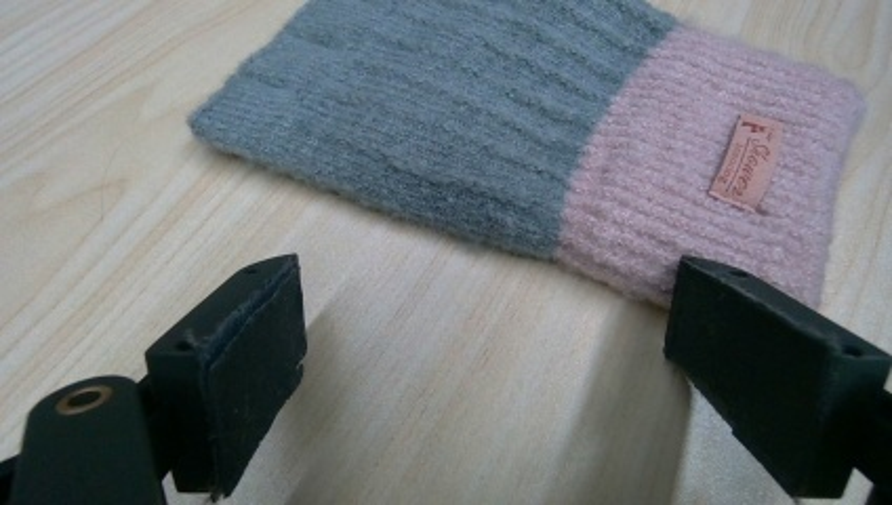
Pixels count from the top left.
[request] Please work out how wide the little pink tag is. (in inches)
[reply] 0.5
